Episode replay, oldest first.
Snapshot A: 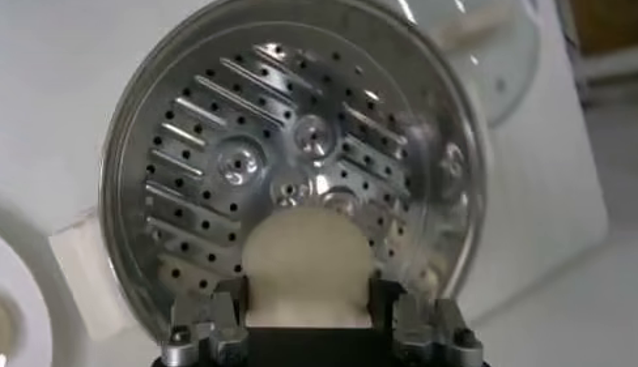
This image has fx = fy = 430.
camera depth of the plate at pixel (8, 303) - 399 mm.
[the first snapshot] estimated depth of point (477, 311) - 636 mm.
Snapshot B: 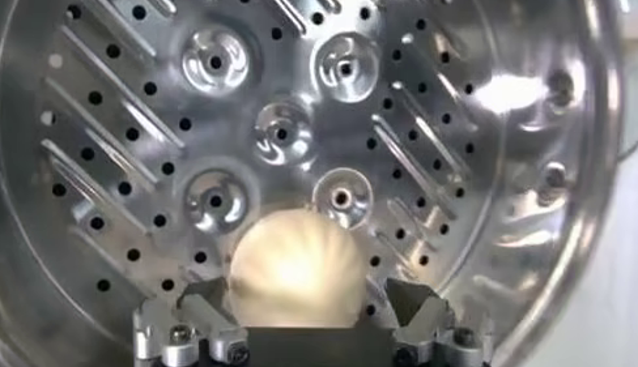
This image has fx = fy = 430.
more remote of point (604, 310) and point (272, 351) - Point (604, 310).
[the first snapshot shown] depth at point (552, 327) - 593 mm.
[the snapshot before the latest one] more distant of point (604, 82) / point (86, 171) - Point (604, 82).
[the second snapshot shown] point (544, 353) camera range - 526 mm.
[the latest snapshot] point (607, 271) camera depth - 538 mm.
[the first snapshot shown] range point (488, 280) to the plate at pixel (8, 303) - 603 mm.
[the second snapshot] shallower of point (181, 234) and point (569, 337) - Point (181, 234).
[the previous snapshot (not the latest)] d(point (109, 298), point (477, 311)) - 530 mm.
